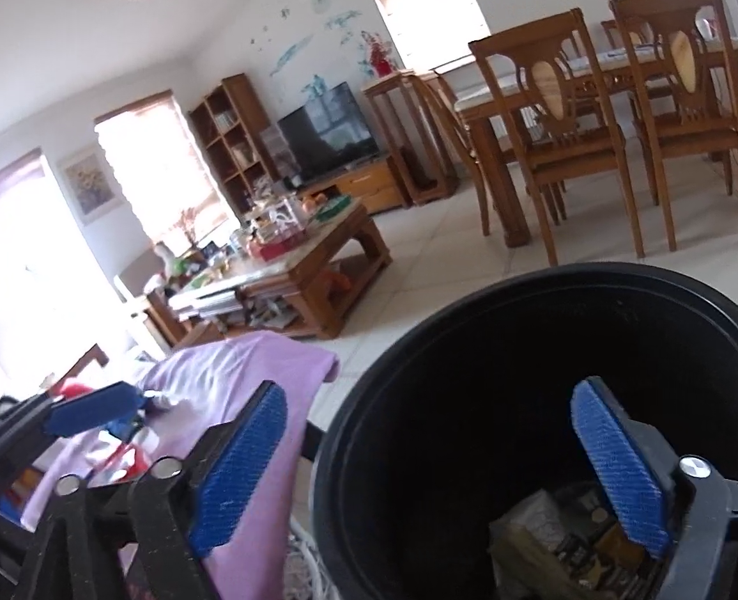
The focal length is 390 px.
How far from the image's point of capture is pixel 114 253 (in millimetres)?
3422

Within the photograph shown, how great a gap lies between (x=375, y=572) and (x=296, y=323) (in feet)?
6.98

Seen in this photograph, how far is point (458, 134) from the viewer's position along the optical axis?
2.02m

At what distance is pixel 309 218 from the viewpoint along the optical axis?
2332 millimetres

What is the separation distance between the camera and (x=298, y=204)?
2.32m

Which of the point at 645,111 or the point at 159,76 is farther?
the point at 159,76

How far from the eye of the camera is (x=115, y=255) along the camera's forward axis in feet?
11.29

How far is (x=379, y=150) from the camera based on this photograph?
11.513 ft

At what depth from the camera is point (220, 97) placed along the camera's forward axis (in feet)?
13.13

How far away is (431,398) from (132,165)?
14.890 ft

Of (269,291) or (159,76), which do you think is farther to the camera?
(159,76)

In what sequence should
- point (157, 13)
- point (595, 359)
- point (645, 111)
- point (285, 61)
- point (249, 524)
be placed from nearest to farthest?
point (249, 524) → point (595, 359) → point (645, 111) → point (157, 13) → point (285, 61)

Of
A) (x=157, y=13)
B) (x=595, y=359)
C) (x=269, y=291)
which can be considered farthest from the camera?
(x=157, y=13)

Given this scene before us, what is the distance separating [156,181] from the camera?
153.08 inches

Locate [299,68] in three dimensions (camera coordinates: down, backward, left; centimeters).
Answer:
(-243.1, -367.4, 81.6)

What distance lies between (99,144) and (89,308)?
1.71m

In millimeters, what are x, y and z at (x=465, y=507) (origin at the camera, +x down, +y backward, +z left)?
(204, -342, -88)

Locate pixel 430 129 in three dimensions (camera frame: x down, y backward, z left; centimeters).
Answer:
(-147.8, -320.0, -51.0)

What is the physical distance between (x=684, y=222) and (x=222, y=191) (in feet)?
15.29

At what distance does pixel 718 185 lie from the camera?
1.46 metres

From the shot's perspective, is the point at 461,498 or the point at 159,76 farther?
the point at 159,76

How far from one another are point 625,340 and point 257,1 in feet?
15.58

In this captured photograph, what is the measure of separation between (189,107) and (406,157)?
300.2 cm
